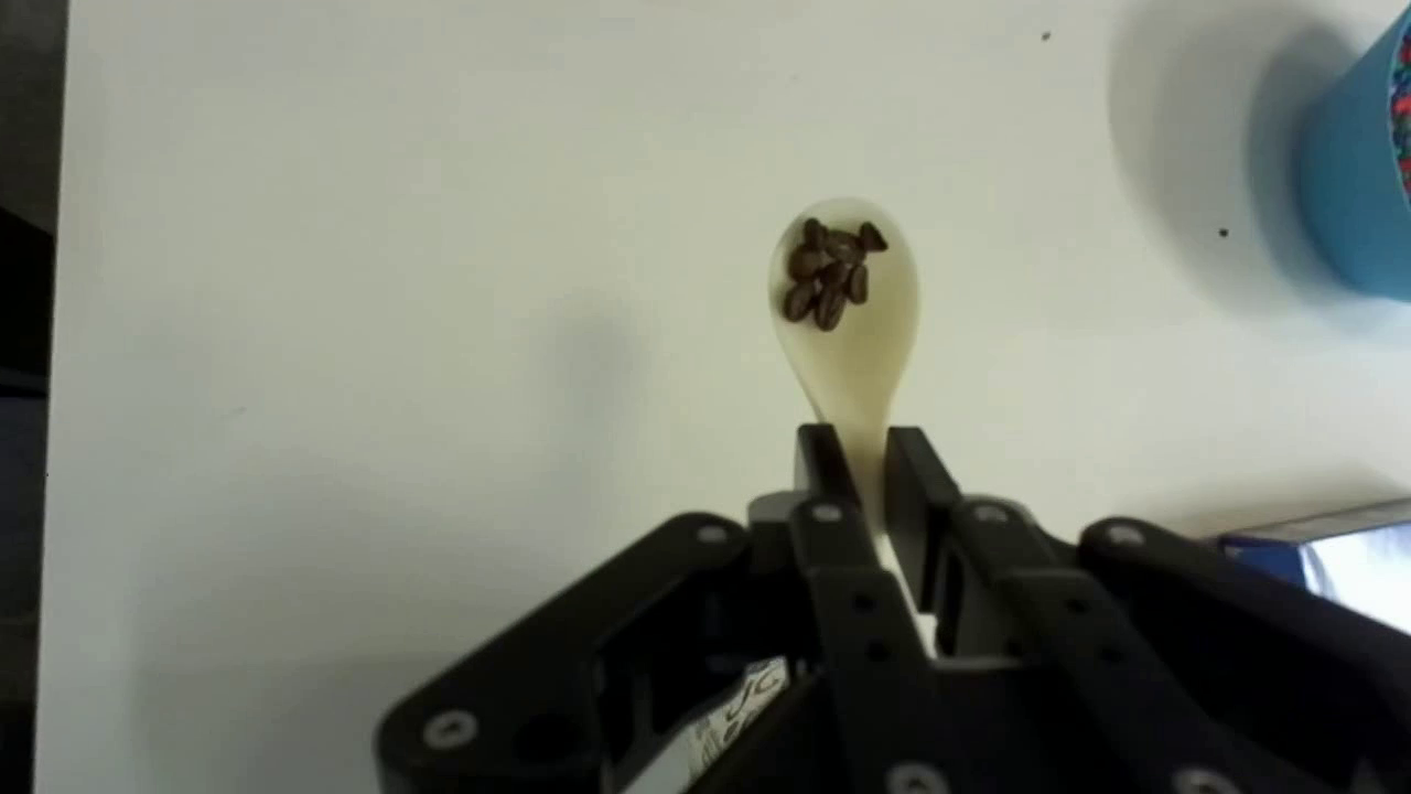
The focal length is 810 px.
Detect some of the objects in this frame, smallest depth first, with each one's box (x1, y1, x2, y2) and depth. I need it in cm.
- brown coffee bean: [815, 287, 847, 332]; 18.2 cm
- brown coffee bean: [845, 265, 869, 304]; 18.3 cm
- brown coffee bean: [783, 282, 816, 322]; 18.3 cm
- brown coffee bean: [823, 230, 865, 264]; 18.4 cm
- brown coffee bean: [788, 245, 823, 282]; 18.5 cm
- blue and white box: [1219, 498, 1411, 634]; 36.2 cm
- blue cup: [1295, 9, 1411, 301]; 38.9 cm

